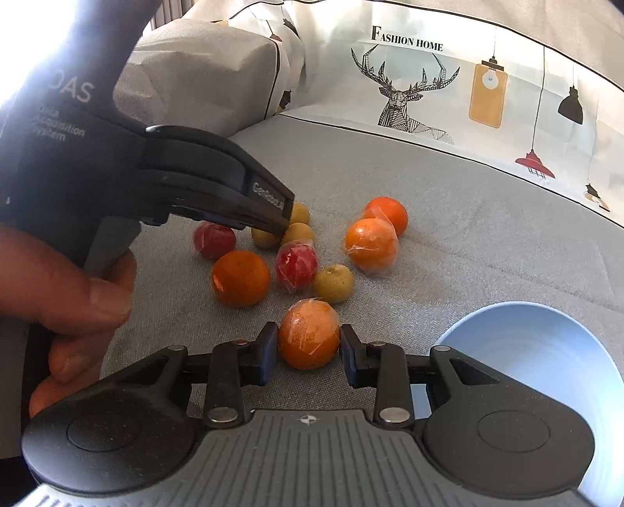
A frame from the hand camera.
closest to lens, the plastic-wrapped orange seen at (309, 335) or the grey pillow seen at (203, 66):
plastic-wrapped orange
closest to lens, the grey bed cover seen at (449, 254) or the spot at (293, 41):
grey bed cover seen at (449, 254)
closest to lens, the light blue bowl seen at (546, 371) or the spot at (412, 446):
spot at (412, 446)
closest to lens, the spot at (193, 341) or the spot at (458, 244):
spot at (193, 341)
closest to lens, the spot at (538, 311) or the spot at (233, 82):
spot at (538, 311)
